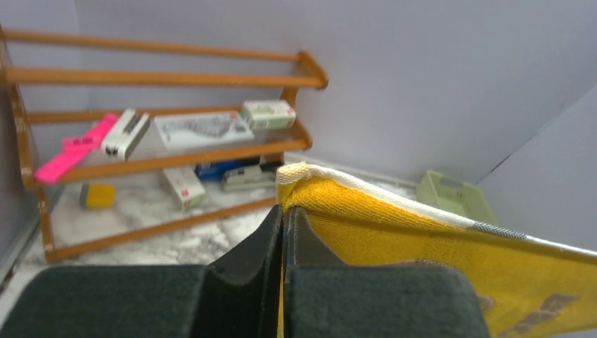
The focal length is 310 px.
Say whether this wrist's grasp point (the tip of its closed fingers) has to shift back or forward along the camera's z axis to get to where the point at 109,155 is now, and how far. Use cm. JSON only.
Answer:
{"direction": "forward", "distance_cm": 31.1}

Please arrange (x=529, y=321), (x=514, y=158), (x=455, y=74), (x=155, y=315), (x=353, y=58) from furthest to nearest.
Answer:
(x=514, y=158), (x=455, y=74), (x=353, y=58), (x=529, y=321), (x=155, y=315)

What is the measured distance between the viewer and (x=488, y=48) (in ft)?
2.250

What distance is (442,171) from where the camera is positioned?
0.994 m

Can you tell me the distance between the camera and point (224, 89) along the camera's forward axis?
0.668 meters

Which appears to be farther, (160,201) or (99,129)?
(160,201)

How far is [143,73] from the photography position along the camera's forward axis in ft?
1.366

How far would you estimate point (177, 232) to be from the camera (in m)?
0.600

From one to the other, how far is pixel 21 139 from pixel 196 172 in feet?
0.977

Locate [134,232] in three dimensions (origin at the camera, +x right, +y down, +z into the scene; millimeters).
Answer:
(-298, 107, 543)

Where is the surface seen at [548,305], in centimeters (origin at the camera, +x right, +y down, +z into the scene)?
(20.2, 10.8, 24.6)

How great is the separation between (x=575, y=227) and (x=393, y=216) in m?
0.914

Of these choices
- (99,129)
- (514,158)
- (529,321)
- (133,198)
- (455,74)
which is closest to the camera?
(529,321)

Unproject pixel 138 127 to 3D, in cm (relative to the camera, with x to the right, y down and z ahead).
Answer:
(-26.7, -7.4, 49.8)

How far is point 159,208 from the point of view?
0.616 metres

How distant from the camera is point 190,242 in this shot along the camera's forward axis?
59.5cm

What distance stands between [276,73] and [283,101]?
0.232ft

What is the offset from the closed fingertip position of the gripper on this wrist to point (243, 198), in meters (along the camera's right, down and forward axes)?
(-0.126, 0.042, 0.562)

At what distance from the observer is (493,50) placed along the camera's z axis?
2.266 feet

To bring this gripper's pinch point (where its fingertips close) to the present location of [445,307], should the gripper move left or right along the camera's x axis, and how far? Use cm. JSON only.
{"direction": "right", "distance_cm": 2.2}

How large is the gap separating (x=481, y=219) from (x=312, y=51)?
0.756m

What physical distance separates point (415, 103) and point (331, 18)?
1.037 feet

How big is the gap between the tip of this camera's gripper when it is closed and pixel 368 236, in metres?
0.046

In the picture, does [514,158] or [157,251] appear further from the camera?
[514,158]

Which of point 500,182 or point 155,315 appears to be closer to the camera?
point 155,315

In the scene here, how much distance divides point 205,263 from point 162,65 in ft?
1.295

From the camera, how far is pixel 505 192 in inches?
37.86
